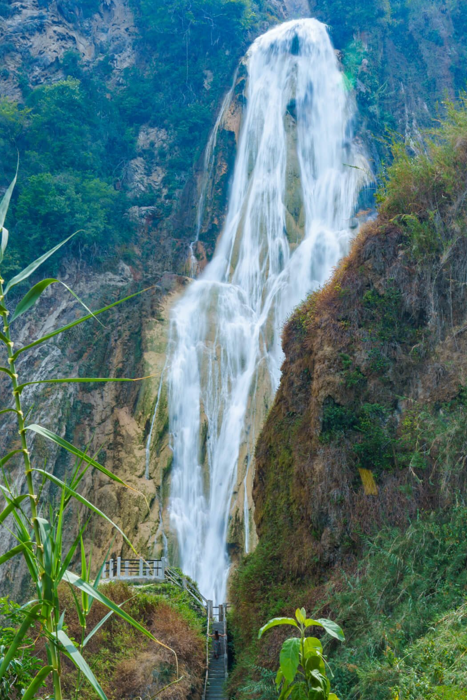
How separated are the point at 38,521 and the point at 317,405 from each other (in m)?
12.7

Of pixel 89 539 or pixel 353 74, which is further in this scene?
pixel 353 74

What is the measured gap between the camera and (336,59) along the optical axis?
35.3m

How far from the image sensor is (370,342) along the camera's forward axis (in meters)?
14.6

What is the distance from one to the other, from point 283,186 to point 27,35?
1829cm

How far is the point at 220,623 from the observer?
18772 mm

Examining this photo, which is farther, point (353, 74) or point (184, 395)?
point (353, 74)

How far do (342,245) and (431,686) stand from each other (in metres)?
22.0

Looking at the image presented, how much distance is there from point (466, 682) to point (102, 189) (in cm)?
3130

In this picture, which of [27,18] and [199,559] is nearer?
[199,559]

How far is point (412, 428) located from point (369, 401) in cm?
134

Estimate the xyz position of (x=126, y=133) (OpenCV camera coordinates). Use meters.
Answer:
(-5.80, -11.79, 38.90)

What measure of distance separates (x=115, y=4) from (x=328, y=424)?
3723 cm

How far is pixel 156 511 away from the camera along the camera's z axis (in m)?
23.8

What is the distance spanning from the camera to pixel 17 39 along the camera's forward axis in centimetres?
3903

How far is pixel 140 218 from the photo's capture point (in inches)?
1443

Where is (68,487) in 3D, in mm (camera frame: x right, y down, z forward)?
(-536, 448, 2318)

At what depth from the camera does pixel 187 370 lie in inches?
1064

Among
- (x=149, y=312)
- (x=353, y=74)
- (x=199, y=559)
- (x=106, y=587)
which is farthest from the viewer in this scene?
(x=353, y=74)

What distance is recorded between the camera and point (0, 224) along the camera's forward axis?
101 inches

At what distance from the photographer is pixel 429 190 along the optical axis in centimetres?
1530

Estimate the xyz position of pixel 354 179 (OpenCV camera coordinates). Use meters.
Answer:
(5.48, -7.69, 31.90)

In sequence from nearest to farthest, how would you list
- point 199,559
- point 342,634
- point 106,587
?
1. point 342,634
2. point 106,587
3. point 199,559
